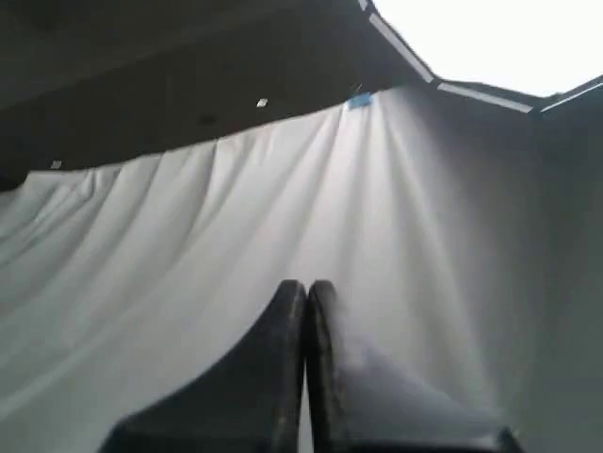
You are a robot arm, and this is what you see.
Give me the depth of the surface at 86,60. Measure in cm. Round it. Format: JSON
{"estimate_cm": 121}
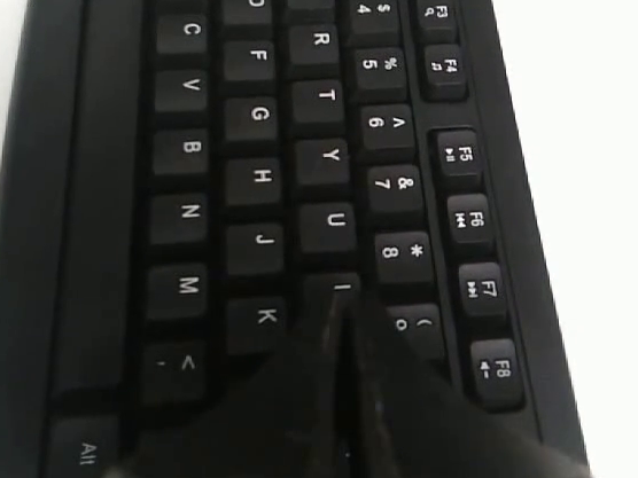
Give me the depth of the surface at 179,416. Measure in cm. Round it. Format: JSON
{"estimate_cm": 13}
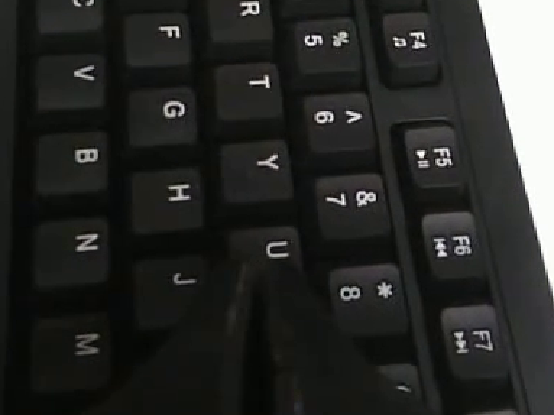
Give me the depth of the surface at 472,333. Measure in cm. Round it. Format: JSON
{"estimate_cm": 14}
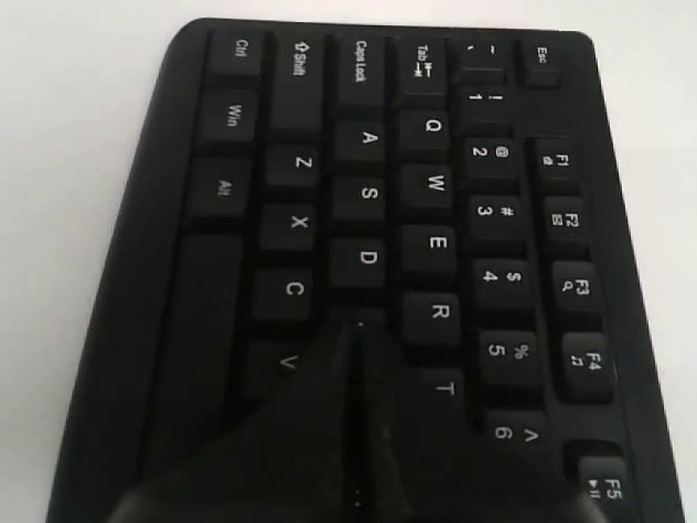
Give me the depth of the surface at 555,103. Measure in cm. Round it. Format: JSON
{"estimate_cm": 17}
